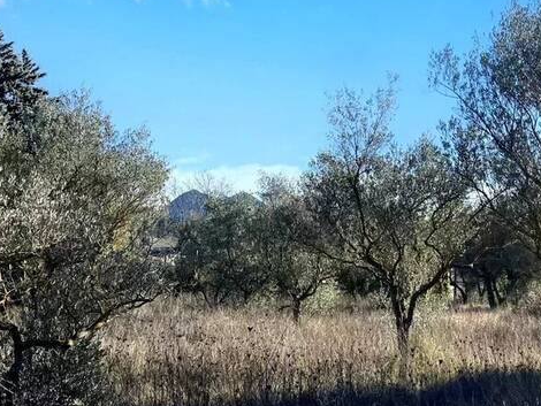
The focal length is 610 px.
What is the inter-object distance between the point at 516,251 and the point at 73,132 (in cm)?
1820

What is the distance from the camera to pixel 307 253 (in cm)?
2198

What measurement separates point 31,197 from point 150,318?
393 inches

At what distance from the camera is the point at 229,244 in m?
26.9

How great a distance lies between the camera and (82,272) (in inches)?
231

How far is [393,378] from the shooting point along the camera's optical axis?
9540 mm

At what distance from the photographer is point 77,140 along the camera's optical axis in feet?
62.4

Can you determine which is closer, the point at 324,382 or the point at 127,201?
the point at 324,382

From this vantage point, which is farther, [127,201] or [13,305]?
[127,201]

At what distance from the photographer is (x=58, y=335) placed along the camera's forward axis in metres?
5.68

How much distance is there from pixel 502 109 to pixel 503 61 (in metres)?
0.74

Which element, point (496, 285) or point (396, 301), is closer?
point (396, 301)

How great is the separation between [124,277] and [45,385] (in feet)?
4.23

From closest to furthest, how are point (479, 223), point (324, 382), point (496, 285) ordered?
point (324, 382), point (479, 223), point (496, 285)

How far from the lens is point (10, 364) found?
5692 mm

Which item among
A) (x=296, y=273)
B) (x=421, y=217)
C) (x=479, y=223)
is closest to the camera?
(x=479, y=223)

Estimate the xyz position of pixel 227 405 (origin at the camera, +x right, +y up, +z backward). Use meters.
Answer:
(-0.57, -2.67, -7.79)

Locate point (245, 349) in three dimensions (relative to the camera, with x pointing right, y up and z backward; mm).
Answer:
(-444, -2628, -10660)

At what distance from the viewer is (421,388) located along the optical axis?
889 cm

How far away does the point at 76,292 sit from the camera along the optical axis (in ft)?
19.0

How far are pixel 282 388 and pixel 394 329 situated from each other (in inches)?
261

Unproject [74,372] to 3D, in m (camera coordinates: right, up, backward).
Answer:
(-1.84, -1.60, -5.59)

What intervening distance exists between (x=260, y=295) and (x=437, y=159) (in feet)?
43.1
